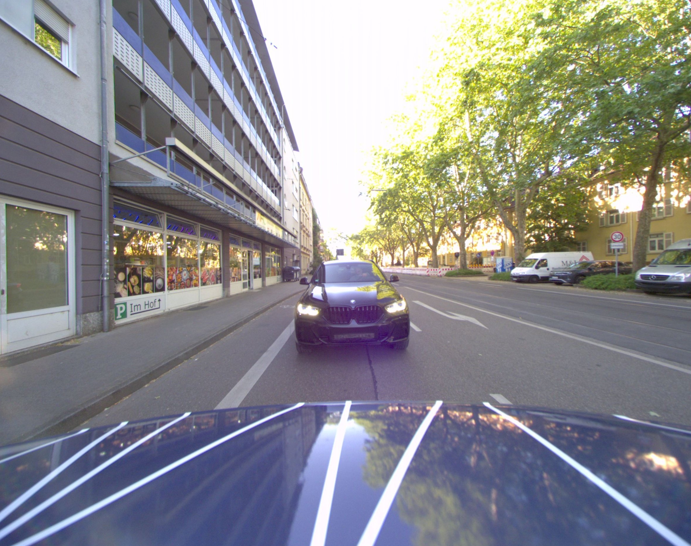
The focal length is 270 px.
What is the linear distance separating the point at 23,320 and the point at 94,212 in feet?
7.49

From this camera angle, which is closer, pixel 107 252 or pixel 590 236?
pixel 107 252

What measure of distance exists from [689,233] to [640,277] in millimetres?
16696

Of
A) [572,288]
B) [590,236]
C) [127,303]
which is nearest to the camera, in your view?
[127,303]

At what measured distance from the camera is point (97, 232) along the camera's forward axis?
554 centimetres

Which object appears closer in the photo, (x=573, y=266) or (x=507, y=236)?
(x=573, y=266)

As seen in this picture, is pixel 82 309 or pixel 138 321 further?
pixel 138 321

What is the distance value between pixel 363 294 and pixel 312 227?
50217 mm

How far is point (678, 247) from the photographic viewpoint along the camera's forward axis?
11.9 meters

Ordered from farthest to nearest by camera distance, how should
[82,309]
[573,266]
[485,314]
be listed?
[573,266] > [485,314] > [82,309]

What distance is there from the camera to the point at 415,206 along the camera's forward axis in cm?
3594

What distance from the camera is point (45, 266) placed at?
189 inches

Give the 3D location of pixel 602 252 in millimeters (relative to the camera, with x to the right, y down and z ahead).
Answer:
(27209, -2169, 27847)

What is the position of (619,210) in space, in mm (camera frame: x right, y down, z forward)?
(27135, -6167, 25984)

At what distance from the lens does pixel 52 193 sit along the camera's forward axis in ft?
15.7

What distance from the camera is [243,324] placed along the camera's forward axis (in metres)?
7.59

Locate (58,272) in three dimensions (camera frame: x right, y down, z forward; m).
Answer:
(-5.27, -0.01, 5.01)

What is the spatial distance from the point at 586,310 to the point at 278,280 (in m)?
19.9

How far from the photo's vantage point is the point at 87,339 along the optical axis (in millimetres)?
5411

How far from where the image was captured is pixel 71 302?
204 inches

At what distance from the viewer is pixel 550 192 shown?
29.9 m

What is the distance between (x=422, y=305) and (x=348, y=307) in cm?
705

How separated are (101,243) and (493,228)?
52.0m
